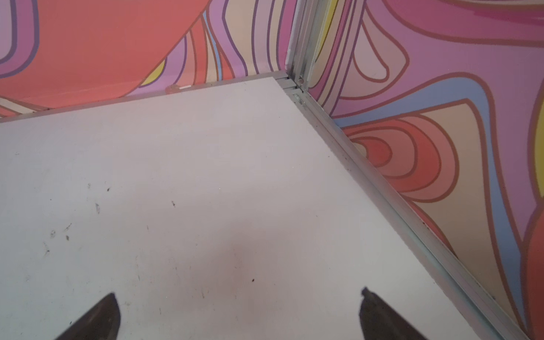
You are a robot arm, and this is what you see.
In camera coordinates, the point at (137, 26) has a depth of 31.5cm.
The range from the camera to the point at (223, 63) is 40.6cm.
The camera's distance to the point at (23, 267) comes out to 18.4cm.
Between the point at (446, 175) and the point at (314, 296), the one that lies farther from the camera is the point at (446, 175).
